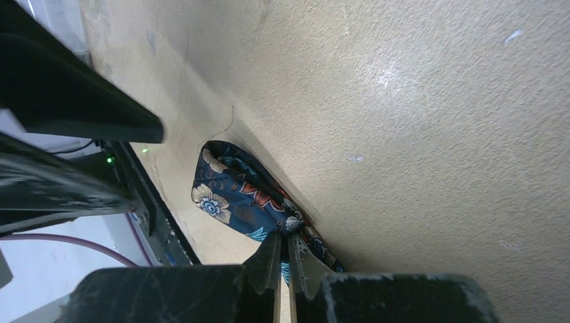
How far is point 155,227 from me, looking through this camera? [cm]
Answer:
38.1 centimeters
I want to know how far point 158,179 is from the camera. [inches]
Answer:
12.5 inches
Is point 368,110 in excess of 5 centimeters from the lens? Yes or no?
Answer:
Yes
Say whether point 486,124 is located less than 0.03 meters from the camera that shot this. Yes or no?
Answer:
No
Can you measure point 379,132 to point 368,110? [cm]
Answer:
0.9 centimeters
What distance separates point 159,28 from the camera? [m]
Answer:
0.200 meters
